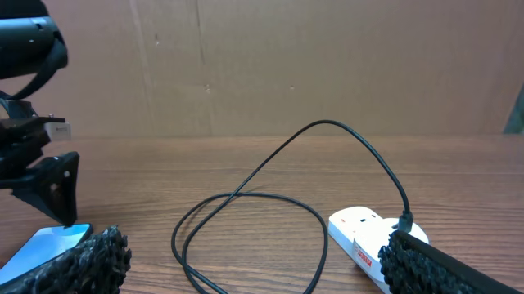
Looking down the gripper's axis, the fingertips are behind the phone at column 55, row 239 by 19 cm.
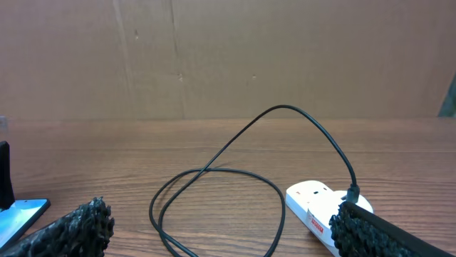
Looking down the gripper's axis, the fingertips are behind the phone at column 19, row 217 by 17 cm.
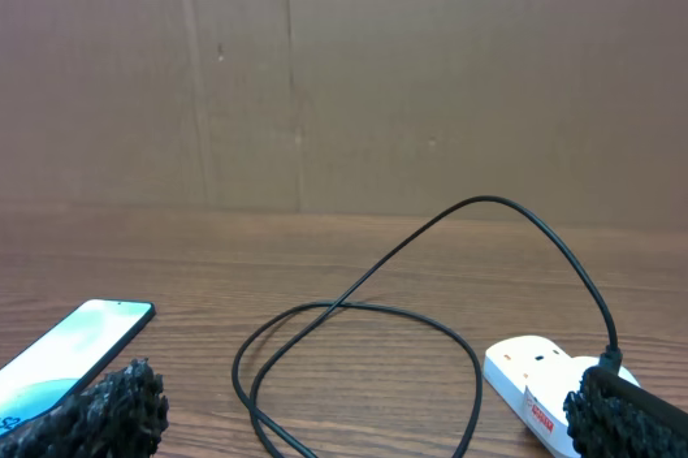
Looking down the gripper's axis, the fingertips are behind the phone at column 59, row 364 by 19 cm.
